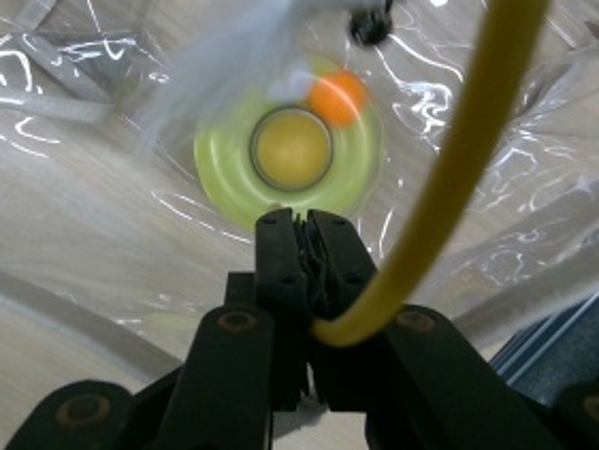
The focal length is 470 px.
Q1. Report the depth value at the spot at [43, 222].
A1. 9.9 in

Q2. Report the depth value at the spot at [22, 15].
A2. 8.7 in

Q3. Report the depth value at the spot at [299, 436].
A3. 12.4 in

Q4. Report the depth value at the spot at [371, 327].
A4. 2.9 in

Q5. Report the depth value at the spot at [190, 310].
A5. 11.0 in

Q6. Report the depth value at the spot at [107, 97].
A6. 9.2 in

